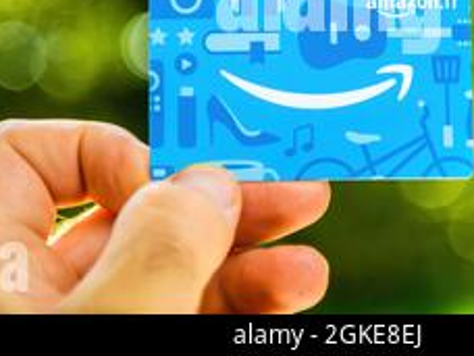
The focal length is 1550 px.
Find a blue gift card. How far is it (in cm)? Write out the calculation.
Pixel: (312, 78)
Endpoints: (150, 73), (470, 82)
Size in pixels = √((470 - 150)² + (82 - 73)²) = 320 px
True size ≈ 8.5 cm
Depth = focal length · true size / size in pixels = 1550 · 8.5 / 320 = 41.2 cm
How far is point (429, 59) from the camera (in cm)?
41.3
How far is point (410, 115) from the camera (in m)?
0.41
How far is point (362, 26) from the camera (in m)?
0.42
